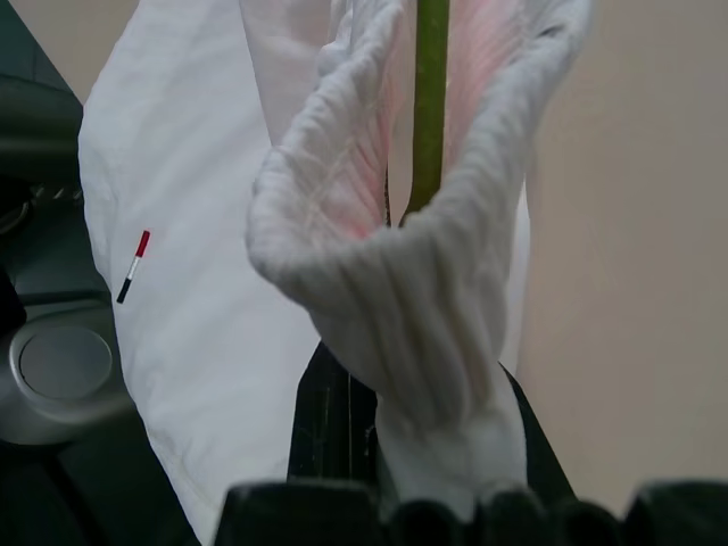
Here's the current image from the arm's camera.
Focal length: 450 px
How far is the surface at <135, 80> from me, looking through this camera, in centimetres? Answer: ~24.3 cm
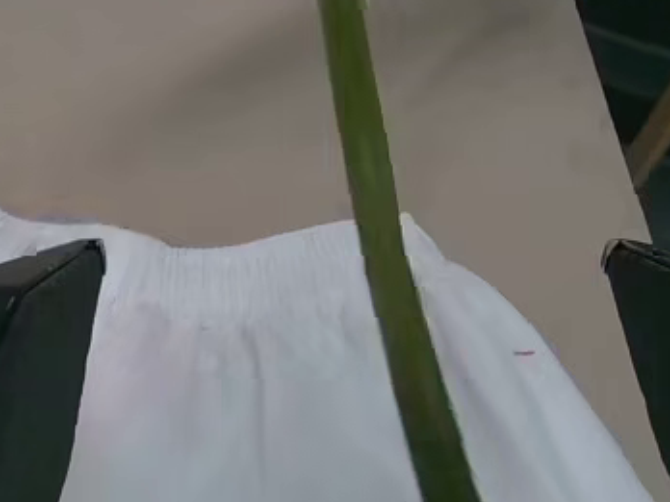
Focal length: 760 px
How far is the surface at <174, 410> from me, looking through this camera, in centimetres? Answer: ~25.2 cm
